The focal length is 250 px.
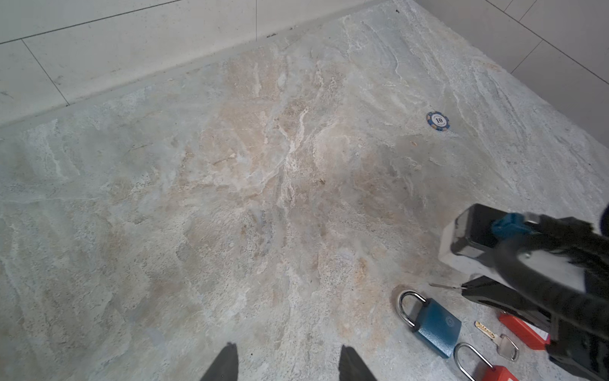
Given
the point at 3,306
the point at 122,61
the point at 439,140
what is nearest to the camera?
the point at 3,306

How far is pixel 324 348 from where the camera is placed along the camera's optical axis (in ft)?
0.846

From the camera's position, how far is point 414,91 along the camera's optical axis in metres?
0.500

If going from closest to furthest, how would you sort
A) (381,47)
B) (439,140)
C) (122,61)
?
(122,61), (439,140), (381,47)

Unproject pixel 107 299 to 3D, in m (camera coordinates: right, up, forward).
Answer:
(-0.202, -0.103, 0.239)

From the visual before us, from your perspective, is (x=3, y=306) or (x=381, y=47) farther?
(x=381, y=47)

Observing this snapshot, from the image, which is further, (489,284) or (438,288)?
(438,288)

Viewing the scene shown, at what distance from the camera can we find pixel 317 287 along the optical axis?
287 millimetres

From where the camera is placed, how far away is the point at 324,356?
25.4cm

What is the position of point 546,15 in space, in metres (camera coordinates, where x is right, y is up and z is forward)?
(0.478, 0.321, 0.571)

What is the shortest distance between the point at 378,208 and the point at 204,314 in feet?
0.821

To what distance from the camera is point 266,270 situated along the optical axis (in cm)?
28.5

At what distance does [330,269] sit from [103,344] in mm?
241

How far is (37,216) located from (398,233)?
432 mm

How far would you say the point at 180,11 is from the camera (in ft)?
1.286

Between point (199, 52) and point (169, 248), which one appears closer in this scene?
point (169, 248)

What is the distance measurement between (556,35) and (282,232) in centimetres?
67.7

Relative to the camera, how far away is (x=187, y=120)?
36.8 cm

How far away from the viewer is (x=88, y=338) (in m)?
0.220

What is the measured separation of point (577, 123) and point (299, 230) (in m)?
0.668

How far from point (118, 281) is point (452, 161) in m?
0.485

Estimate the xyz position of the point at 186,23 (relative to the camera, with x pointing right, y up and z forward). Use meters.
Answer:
(-0.187, 0.243, 0.409)

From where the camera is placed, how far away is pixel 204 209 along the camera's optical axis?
0.307m
